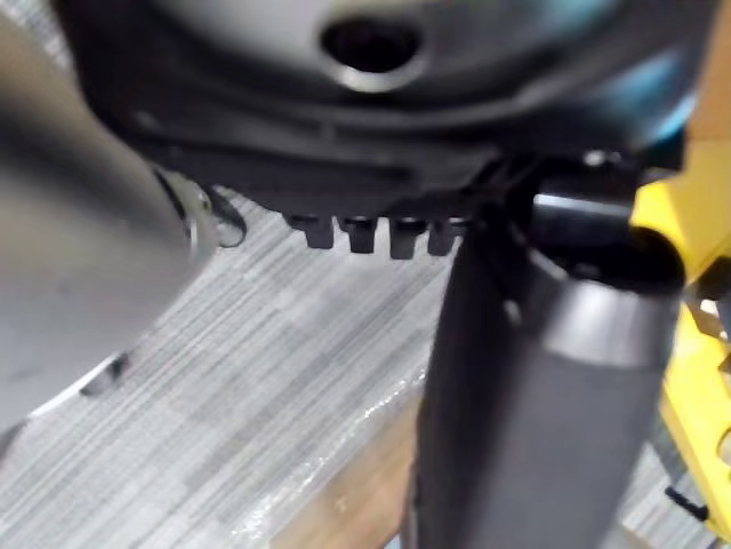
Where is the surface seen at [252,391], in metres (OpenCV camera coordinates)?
(-0.252, 0.190, 0.672)

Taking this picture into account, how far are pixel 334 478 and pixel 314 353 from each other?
0.29 meters

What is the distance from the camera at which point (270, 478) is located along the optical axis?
2.419 ft

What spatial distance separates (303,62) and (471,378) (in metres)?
0.05

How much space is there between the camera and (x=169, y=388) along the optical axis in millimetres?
625

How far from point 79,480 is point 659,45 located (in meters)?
0.91

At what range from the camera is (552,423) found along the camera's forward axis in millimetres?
49

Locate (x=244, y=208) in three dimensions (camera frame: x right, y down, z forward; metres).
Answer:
(-0.233, -0.147, 0.583)

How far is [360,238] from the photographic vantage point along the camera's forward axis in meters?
0.13

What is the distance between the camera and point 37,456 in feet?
1.94

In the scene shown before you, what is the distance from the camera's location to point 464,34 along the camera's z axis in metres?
0.04

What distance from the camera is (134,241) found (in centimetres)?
14.0

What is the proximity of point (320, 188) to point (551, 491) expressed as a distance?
2.44 inches

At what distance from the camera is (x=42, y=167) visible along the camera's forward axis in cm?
10.0

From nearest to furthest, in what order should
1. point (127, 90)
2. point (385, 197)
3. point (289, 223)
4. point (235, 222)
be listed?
point (127, 90) → point (385, 197) → point (289, 223) → point (235, 222)

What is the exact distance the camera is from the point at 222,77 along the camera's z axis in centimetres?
4.2

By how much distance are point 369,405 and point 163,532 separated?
0.48 metres

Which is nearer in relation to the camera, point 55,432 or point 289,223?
point 289,223

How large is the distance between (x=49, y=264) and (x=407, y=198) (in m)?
0.12

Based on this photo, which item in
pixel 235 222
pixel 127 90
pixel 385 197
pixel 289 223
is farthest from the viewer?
pixel 235 222

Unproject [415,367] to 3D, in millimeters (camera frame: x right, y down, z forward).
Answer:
(77, 165, 773)

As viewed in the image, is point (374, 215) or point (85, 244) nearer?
point (374, 215)

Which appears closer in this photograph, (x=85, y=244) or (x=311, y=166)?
(x=311, y=166)
